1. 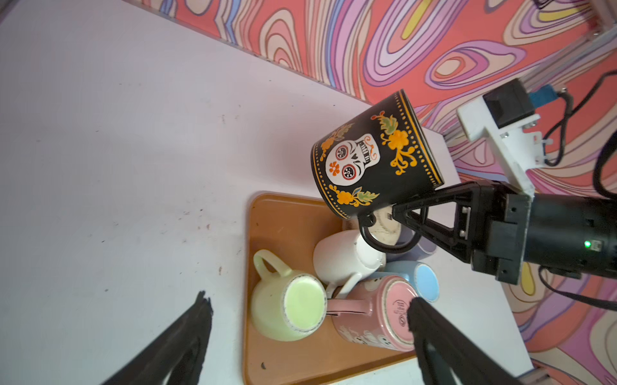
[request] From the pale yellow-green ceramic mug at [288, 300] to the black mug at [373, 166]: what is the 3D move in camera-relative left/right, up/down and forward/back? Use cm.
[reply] right 9, up 14 and back 3
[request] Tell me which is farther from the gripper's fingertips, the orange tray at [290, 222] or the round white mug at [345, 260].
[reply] orange tray
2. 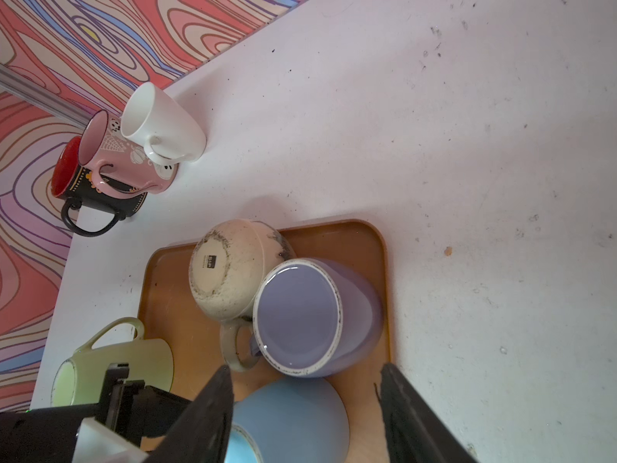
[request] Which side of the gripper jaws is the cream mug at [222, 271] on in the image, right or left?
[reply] left
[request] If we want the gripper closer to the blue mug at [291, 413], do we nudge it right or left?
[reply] left
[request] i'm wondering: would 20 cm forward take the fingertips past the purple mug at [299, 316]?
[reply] Yes
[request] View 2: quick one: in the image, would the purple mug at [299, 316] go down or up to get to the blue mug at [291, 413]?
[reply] down
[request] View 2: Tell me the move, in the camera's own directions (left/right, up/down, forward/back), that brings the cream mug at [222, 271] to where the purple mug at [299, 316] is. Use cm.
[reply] right 7, down 2 and back 5
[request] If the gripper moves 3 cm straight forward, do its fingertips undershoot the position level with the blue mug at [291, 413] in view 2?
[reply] Yes
